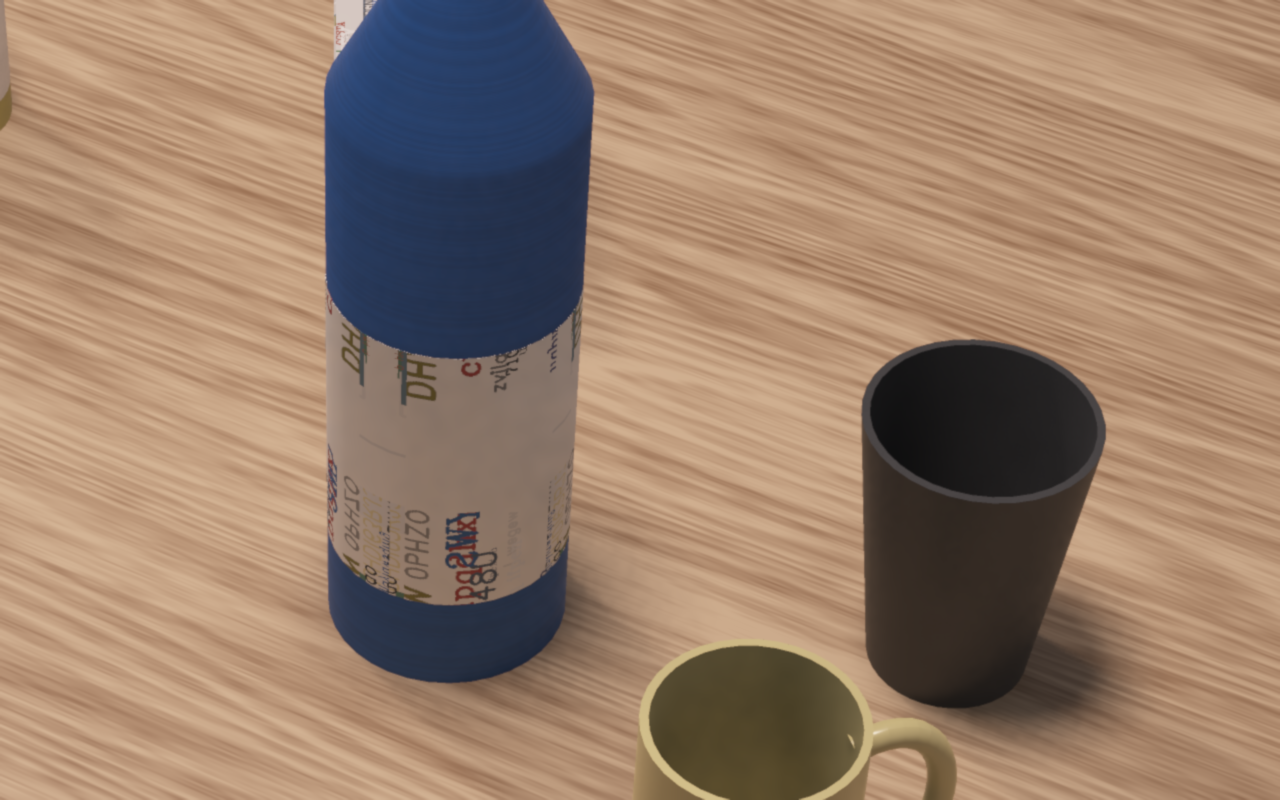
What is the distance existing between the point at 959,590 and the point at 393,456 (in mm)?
202

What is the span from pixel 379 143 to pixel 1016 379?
26.6 cm

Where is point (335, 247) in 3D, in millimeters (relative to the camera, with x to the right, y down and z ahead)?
(-101, -51, 1138)

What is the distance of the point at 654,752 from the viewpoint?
1.074m

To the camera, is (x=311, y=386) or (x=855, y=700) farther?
(x=311, y=386)

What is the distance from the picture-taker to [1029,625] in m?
1.224

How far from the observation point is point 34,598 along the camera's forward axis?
1.261 m

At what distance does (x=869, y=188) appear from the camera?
1.472 meters

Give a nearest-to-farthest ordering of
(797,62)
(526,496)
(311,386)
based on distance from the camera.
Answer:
1. (526,496)
2. (311,386)
3. (797,62)

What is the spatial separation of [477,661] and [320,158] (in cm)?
31.4

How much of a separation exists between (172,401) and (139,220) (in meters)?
0.115

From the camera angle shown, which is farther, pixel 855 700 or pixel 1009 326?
pixel 1009 326

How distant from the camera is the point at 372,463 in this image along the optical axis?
118.0cm

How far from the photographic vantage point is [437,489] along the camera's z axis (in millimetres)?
1177

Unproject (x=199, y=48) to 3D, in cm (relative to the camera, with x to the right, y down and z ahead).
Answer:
(-19.5, -15.6, 152.1)

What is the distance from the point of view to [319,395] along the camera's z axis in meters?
1.353

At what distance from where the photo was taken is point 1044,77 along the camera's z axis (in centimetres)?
154.0

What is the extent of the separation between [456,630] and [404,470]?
0.253ft

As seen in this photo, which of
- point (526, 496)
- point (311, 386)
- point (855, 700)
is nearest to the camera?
point (855, 700)

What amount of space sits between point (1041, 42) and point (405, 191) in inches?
21.26

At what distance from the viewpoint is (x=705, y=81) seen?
1523 millimetres

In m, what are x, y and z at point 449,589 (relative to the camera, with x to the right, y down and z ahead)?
(-0.067, 0.067, 1.209)
